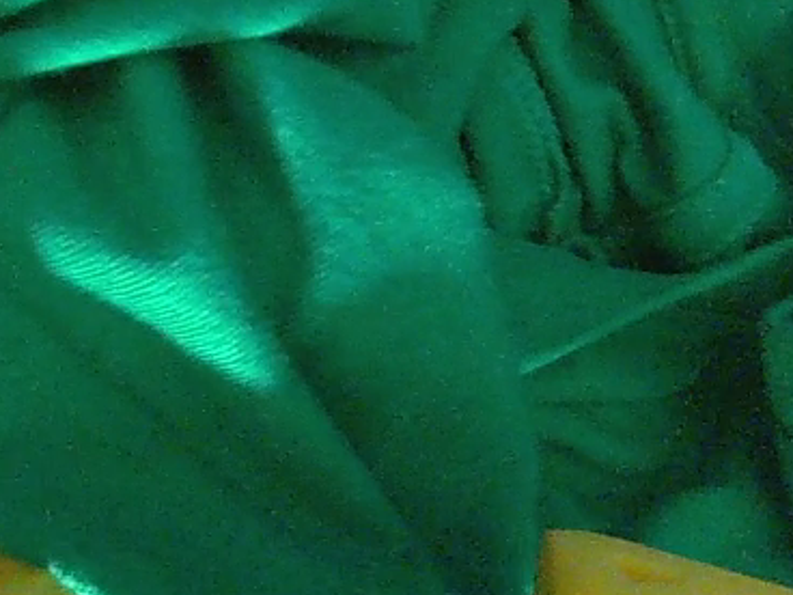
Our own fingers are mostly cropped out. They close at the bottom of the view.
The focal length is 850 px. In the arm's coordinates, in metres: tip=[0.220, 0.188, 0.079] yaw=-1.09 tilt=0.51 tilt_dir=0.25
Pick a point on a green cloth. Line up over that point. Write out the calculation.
Green cloth: pixel (242, 182)
Where the gripper would land: (313, 574)
Error right in the picture ~ -0.008 m
Error up in the picture ~ 0.043 m
Picture right, in the arm's axes = (cos(yaw), sin(yaw)) = (cos(-1.09), sin(-1.09)) = (0.462, -0.887)
Picture up, in the arm's axes = (-sin(yaw), cos(yaw)) = (0.887, 0.462)
Move = error right * picture right + error up * picture up = -0.008 * (0.462, -0.887) + 0.043 * (0.887, 0.462) = (0.034, 0.027) m
New position = tip + move = (0.220, 0.188) + (0.034, 0.027) = (0.254, 0.215) m
Distance to move = sqrt(0.034**2 + 0.027**2) = 0.043 m
Lined up before moving (within 0.02 m)? 0.043 >= 0.02, so no
